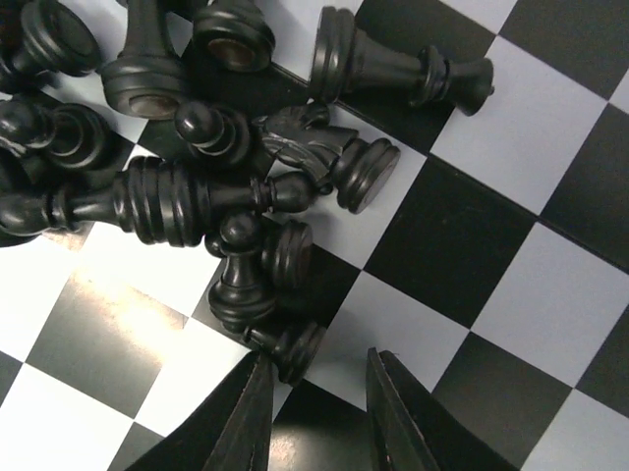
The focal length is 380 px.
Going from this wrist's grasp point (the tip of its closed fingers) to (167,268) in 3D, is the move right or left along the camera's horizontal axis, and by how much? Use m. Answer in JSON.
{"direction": "left", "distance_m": 0.038}

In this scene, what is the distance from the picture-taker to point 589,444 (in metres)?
0.099

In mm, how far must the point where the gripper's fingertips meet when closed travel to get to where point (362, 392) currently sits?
13

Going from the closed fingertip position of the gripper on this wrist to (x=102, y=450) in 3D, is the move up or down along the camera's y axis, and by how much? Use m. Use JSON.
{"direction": "down", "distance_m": 0.022}

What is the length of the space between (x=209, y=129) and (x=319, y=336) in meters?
0.053

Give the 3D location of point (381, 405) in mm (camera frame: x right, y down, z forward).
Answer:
(15, 37, 83)

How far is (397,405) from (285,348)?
1.17 inches

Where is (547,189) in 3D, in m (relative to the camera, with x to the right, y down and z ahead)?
(0.058, -0.011, 0.093)

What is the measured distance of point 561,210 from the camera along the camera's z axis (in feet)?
0.308

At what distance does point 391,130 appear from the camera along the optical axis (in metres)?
0.092

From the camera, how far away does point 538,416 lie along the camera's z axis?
0.323 feet

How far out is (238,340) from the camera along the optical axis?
9.7 cm

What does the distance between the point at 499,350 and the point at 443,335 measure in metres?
0.015

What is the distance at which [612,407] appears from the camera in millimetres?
98

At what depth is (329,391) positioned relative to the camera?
98 mm

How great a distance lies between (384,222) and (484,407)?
55 mm

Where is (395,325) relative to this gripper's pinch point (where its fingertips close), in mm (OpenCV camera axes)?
(19, -12, 1)

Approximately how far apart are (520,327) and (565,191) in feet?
0.117

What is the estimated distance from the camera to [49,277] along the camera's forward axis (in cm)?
9.5

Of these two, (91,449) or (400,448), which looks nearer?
(400,448)

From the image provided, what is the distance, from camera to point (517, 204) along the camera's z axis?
94 millimetres

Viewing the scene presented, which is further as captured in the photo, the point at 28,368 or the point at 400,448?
the point at 28,368

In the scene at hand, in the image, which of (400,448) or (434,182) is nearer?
(400,448)

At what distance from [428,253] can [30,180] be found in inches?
3.86

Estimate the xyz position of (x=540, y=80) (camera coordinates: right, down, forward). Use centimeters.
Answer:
(5.5, -3.7, 9.1)
